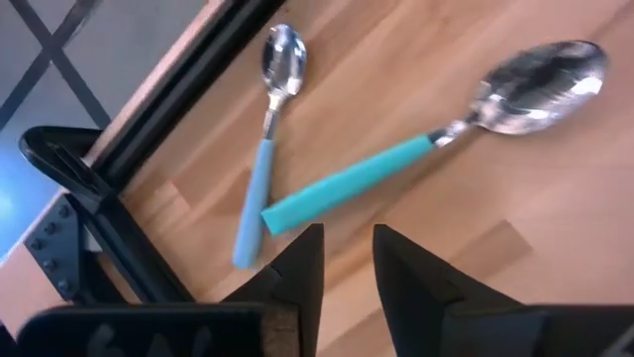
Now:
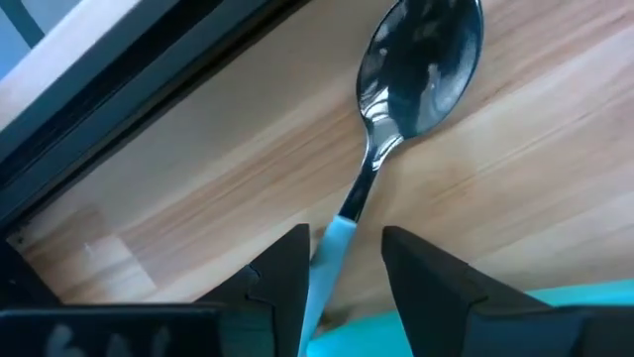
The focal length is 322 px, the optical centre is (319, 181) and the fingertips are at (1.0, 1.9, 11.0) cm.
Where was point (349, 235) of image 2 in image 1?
[270, 147]
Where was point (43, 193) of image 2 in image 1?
[135, 157]
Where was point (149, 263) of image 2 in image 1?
[186, 193]
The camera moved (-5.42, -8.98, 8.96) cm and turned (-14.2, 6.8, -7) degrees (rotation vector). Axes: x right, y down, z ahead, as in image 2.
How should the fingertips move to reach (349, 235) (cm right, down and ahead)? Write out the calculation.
Same point in image 1: (270, 147)
Lens distortion: small
With the camera's turn undone = (270, 147) rotated by (14.2, -6.8, 7) degrees = (236, 51)
Disparity in y = 51 - 235 = -184 px
Pixels from centre = 51 - 181 = -130 px
Depth = (focal length * move down - pixels from centre * move ahead) / disparity = (322 * (-8.98) - (-130) * 8.96) / (-184) = (-2891.56 - (-1164.8)) / (-184) = -1726.76 / (-184) = 9.4 cm
Right of the camera = (x - centre x) * depth / focal length = (349 - 319) * 9.4 / 322 = 0.9 cm
Down from the camera = (y - centre y) * depth / focal length = (235 - 181) * 9.4 / 322 = 1.6 cm
Offset = (right, down, depth) - fingertips = (0.9, 1.6, 9.4) - (1.0, 1.9, 11.0) = (-0.1, -0.3, -1.6) cm
Between the fingers? yes
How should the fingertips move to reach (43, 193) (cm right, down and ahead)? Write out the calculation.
Same point in image 1: (135, 157)
Lens distortion: small
With the camera's turn undone = (135, 157) rotated by (14.2, -6.8, 7) degrees = (76, 39)
Disparity in y = 39 - 193 = -154 px
Pixels from centre = 39 - 181 = -142 px
Depth = (focal length * move down - pixels from centre * move ahead) / disparity = (322 * (-8.98) - (-142) * 8.96) / (-154) = (-2891.56 - (-1272.32)) / (-154) = -1619.24 / (-154) = 10.5 cm
Right of the camera: about -9.2 cm
Down from the camera: about 0.4 cm
Offset = (right, down, depth) - fingertips = (-9.2, 0.4, 10.5) - (1.0, 1.9, 11.0) = (-10.2, -1.5, -0.5) cm
Between the fingers? no
